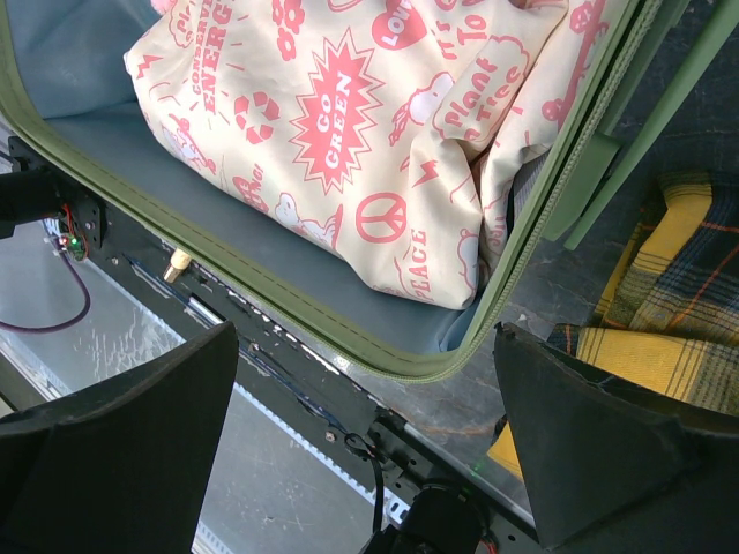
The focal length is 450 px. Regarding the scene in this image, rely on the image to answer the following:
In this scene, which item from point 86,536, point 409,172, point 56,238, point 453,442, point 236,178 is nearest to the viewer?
point 86,536

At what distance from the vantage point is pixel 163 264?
520 mm

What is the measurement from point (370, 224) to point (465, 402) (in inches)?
7.33

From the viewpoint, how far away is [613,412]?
7.7cm

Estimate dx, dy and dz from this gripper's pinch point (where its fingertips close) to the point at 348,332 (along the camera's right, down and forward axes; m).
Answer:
(-0.010, 0.013, 0.101)

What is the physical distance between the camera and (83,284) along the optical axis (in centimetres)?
64.0

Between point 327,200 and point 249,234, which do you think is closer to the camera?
point 327,200

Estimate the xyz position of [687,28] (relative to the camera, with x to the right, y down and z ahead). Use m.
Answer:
(0.154, -0.121, 0.216)

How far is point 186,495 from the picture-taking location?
10.8 centimetres

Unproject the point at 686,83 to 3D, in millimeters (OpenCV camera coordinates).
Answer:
(107, -66, 151)

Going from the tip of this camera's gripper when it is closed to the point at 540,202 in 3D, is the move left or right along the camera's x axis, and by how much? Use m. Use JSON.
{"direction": "right", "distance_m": 0.065}

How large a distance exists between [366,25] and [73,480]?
21.8 centimetres

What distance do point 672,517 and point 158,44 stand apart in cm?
35.7

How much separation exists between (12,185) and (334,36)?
1.623 feet

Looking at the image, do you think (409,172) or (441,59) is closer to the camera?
(441,59)

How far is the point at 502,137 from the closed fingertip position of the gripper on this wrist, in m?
0.102

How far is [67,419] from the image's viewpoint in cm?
7.2

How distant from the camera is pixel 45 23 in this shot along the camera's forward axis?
347 mm

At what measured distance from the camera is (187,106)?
290 millimetres

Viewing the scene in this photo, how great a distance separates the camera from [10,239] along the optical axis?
728mm

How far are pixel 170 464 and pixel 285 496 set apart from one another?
51.3cm

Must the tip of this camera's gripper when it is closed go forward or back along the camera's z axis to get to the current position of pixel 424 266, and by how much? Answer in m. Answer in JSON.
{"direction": "forward", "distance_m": 0.087}

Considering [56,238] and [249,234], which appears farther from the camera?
[56,238]

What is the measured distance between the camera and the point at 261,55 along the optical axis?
256mm

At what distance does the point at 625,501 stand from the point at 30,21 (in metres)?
0.466

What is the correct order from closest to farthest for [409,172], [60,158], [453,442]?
[409,172]
[60,158]
[453,442]

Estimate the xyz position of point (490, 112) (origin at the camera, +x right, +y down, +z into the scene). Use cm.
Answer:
(5.0, -6.9, 18.7)
